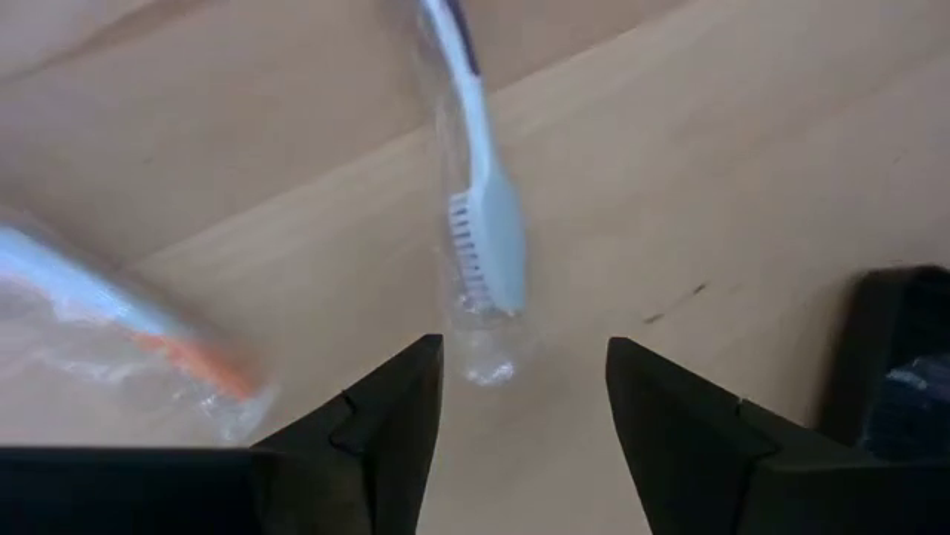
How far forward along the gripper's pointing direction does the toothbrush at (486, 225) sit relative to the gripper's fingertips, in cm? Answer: 2
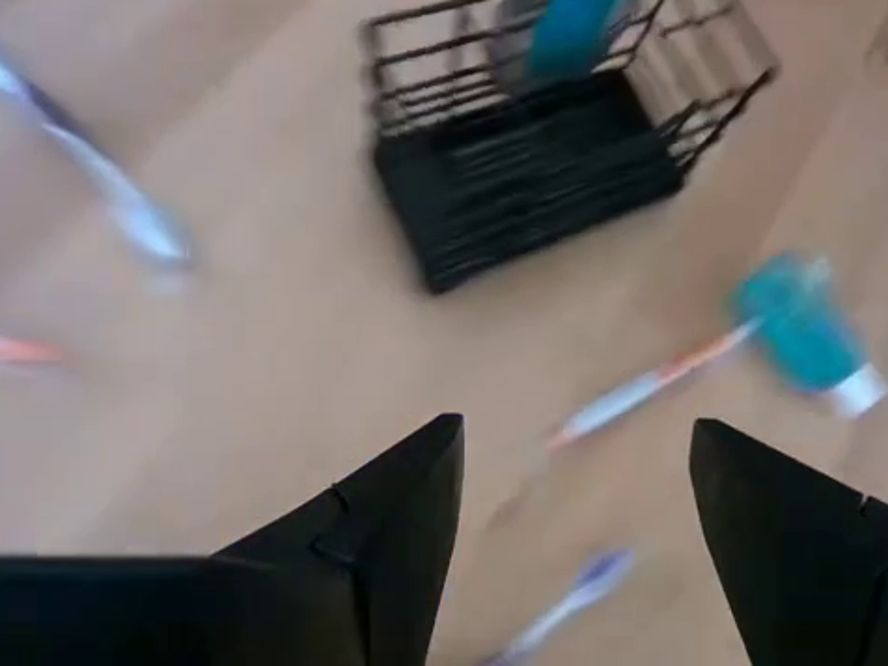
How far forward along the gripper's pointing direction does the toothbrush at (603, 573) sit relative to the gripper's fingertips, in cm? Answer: 14
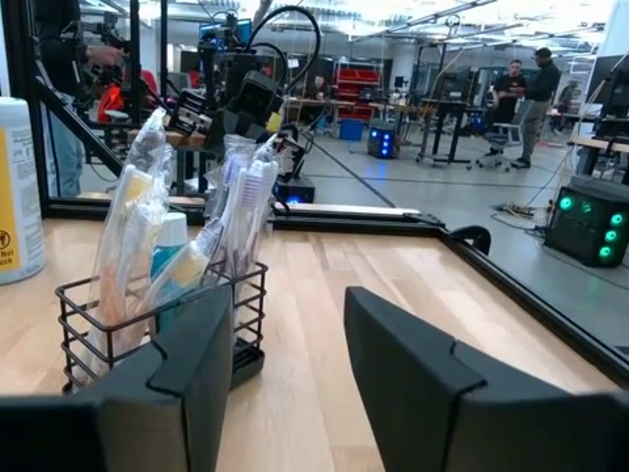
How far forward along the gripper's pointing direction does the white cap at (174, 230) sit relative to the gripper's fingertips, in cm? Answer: 18
